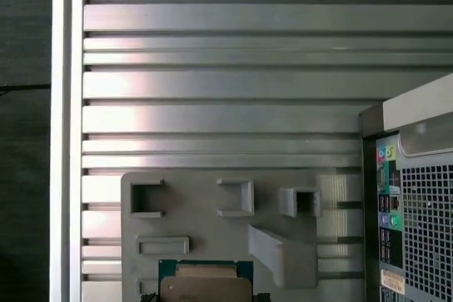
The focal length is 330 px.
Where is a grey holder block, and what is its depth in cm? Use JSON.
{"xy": [296, 201], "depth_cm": 36.0}
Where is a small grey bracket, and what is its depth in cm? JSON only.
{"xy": [246, 184], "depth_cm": 33.9}
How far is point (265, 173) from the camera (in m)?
0.371
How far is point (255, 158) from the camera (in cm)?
37.6
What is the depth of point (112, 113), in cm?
37.8
